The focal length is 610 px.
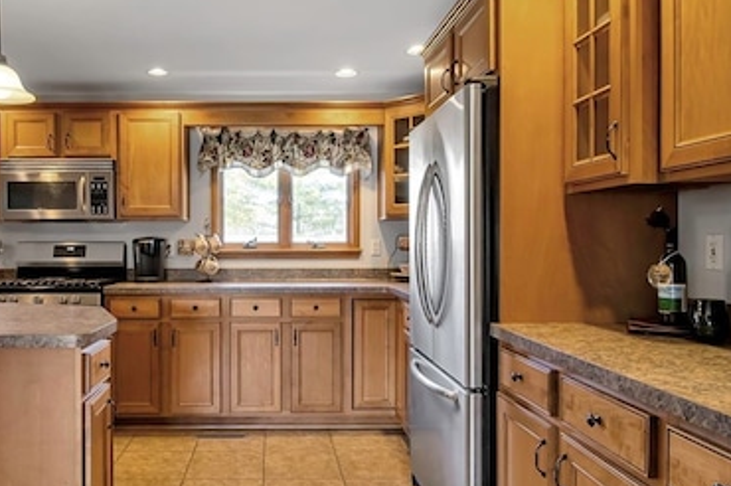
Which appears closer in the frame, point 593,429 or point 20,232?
point 593,429

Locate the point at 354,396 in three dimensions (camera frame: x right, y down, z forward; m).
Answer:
(-0.08, 0.97, 3.83)

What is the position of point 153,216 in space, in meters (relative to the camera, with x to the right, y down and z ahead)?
(-1.46, -0.18, 4.02)

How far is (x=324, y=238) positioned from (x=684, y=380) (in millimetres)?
3338

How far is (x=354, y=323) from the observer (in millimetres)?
3848

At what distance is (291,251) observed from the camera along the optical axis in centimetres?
443

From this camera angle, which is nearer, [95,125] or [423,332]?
[423,332]

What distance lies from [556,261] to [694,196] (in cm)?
46

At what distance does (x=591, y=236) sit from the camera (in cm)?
220

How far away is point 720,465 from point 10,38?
3.54 meters

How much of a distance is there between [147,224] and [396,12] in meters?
2.32

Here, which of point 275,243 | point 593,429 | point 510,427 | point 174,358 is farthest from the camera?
point 275,243

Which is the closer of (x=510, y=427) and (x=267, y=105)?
(x=510, y=427)

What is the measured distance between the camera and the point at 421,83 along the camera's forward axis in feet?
14.3

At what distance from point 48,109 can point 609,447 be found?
3.91 metres

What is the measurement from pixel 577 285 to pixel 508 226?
315mm

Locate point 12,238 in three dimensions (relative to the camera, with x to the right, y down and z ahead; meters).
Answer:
(-2.58, -0.04, 4.14)

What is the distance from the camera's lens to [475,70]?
2.34m

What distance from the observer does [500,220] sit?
2.11 meters

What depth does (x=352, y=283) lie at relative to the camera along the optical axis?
407cm

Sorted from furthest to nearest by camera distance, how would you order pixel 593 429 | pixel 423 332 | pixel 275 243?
pixel 275 243 > pixel 423 332 > pixel 593 429

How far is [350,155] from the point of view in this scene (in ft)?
14.4

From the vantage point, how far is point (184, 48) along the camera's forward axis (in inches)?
135
